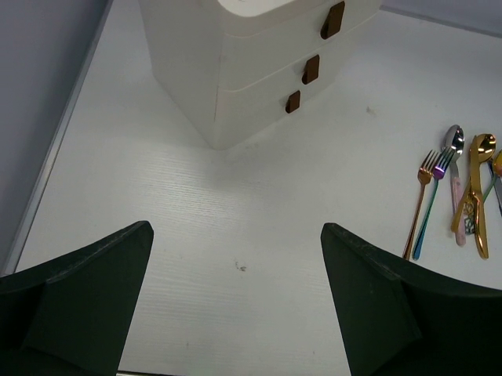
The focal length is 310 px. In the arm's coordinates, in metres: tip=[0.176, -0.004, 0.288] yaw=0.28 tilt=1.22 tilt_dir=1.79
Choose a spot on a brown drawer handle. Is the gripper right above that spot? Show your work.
Brown drawer handle: pixel (332, 27)
Where the gripper would land: (212, 273)
Error right in the picture ≈ 0.111 m
Error up in the picture ≈ 0.245 m
Picture right, in the arm's axes = (cos(yaw), sin(yaw)) = (cos(0.28), sin(0.28)) = (0.961, 0.276)
Picture up, in the arm's axes = (-sin(yaw), cos(yaw)) = (-0.276, 0.961)
Move = error right * picture right + error up * picture up = 0.111 * (0.961, 0.276) + 0.245 * (-0.276, 0.961) = (0.039, 0.266) m
Target = tip + move = (0.176, -0.004) + (0.039, 0.266) = (0.215, 0.262) m
Distance to move = sqrt(0.039^2 + 0.266^2) = 0.269 m
Lined up (within 0.02 m)? 0.269 >= 0.02, so no
